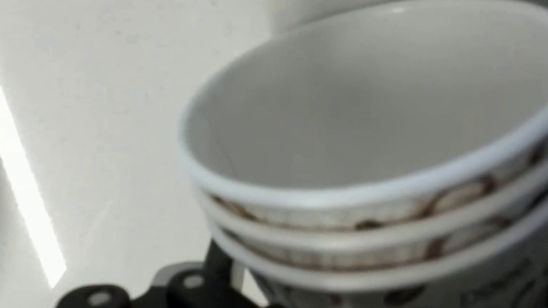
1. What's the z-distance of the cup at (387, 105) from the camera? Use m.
0.159 m.
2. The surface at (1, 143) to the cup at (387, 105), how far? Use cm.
12.7 cm.
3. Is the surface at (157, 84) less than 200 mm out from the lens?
Yes.
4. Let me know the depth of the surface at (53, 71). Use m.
0.166 m.
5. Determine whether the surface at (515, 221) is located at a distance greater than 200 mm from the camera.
No.
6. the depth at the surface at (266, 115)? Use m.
0.156 m.
